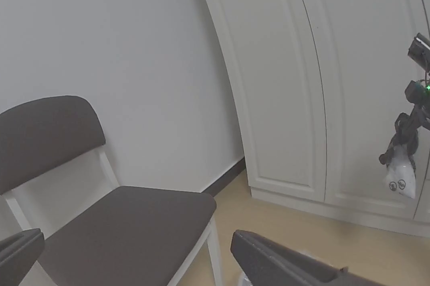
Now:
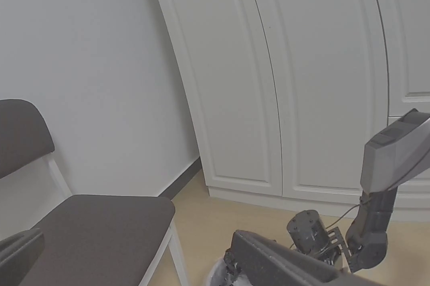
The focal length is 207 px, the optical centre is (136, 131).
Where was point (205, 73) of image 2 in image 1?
[253, 73]
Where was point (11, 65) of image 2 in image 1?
[66, 64]
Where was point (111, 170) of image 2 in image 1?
[156, 164]
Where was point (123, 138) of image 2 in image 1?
[170, 134]
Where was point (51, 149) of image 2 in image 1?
[102, 142]
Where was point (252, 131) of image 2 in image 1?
[298, 133]
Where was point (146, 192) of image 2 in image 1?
[189, 188]
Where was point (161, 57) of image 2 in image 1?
[208, 55]
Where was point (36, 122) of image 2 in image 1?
[90, 117]
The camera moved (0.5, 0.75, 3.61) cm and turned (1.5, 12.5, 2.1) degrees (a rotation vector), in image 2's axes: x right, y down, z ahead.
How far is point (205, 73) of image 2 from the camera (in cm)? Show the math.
Match in image 1: (253, 73)
Lens distortion: too large to triangulate
Estimated depth ≈ 84.0 cm
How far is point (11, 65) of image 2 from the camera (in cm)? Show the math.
Match in image 1: (66, 64)
Lens distortion: too large to triangulate
Estimated depth ≈ 63.1 cm
